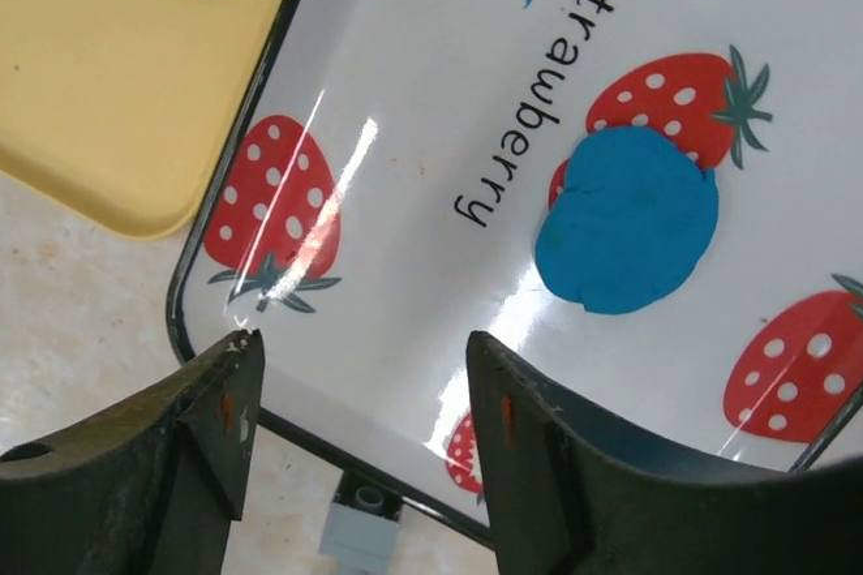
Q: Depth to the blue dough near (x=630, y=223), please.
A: 22.0 cm
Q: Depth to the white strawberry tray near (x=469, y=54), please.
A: 22.1 cm
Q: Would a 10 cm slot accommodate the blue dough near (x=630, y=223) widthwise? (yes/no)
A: yes
